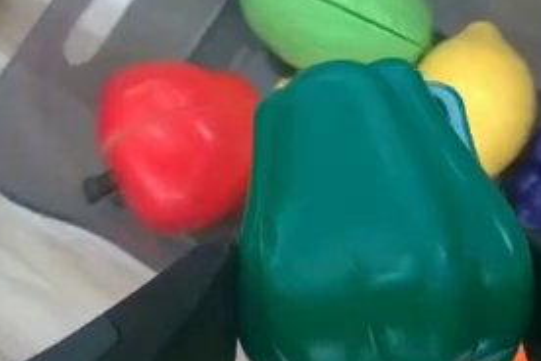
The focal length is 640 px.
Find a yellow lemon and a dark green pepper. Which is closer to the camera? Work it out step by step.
Yellow lemon: pixel (477, 63), depth ≈ 20.9 cm
Dark green pepper: pixel (385, 257), depth ≈ 8.2 cm
Compare the depths: 8.2 < 20.9
Answer: dark green pepper
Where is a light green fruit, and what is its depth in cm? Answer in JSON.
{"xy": [334, 2], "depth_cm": 20.9}
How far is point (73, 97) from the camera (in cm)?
20.2
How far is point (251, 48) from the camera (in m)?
0.259
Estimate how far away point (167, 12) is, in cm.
26.4
